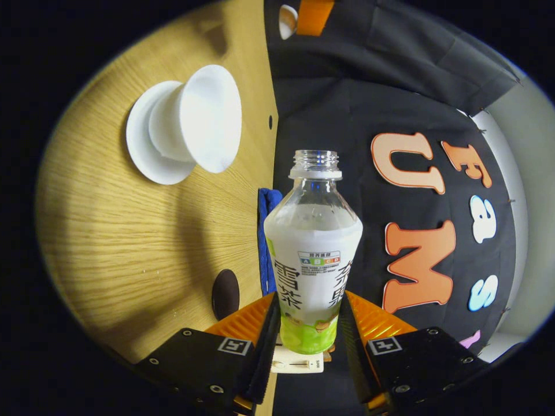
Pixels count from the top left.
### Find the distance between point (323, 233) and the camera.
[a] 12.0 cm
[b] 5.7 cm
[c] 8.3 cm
[c]

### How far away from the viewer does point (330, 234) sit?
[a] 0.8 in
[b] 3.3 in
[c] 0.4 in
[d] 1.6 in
[b]

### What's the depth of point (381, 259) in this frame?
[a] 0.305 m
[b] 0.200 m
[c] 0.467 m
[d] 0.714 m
[c]

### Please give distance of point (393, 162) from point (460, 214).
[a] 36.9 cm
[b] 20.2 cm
[a]

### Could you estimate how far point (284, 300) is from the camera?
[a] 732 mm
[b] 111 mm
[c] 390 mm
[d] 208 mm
[b]

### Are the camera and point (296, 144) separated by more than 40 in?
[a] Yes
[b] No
[b]

